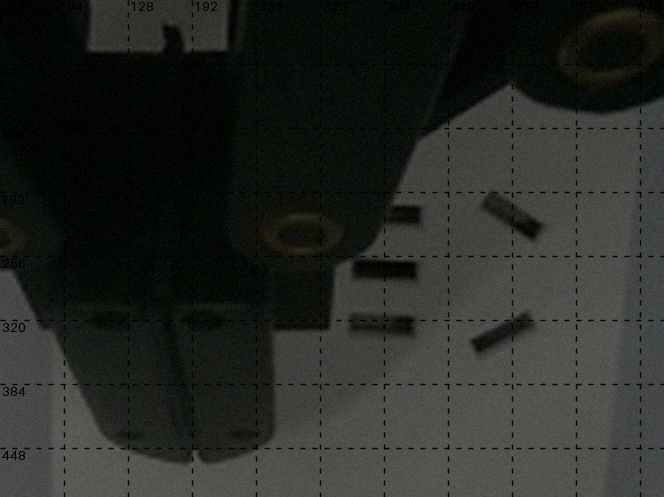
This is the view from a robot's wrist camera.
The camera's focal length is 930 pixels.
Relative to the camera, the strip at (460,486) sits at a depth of 11.6 centimetres.
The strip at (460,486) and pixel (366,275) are 3.1 centimetres apart.
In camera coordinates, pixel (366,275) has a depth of 10.5 centimetres.
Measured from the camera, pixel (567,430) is 11.7 centimetres away.
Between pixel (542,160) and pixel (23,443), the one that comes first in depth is pixel (542,160).
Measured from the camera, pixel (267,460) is 10.9 centimetres away.
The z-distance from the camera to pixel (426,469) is 11.6 centimetres.
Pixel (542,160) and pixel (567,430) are 3.5 centimetres apart.
